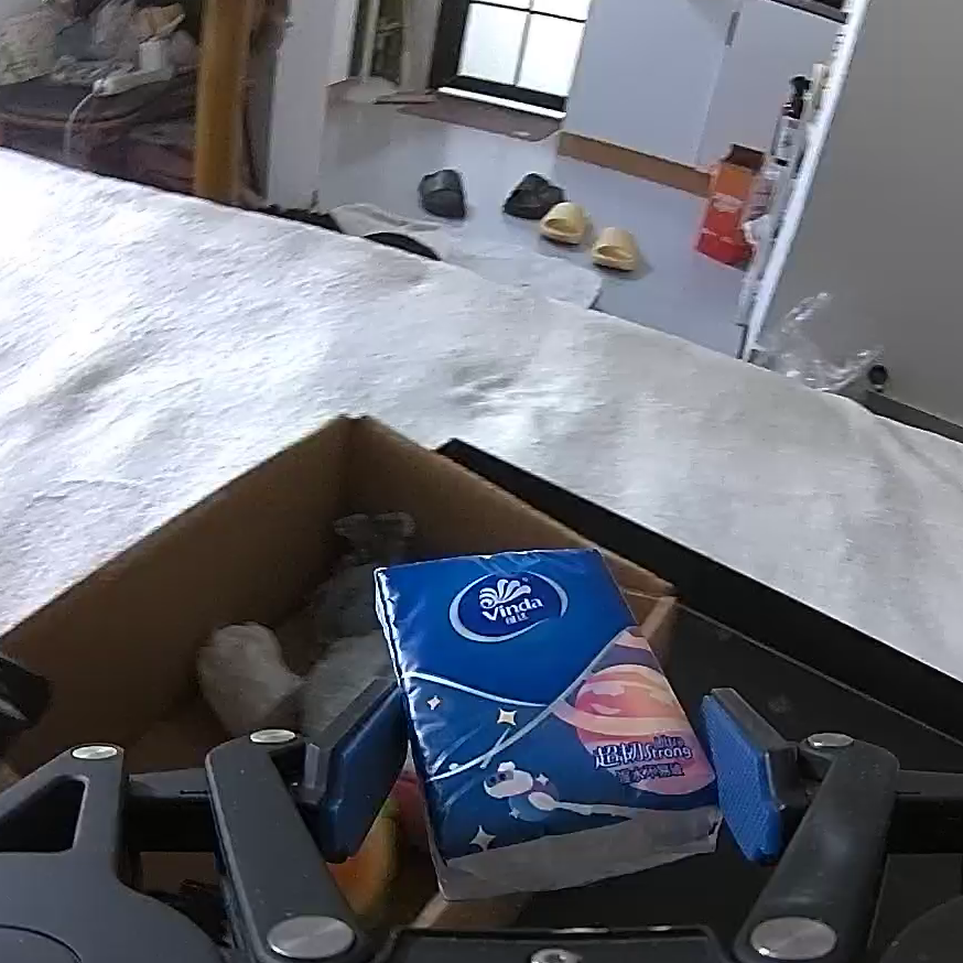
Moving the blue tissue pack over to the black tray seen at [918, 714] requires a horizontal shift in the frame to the right.
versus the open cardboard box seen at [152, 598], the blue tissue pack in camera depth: closer
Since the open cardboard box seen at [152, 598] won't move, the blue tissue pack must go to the left in the image to meet it.
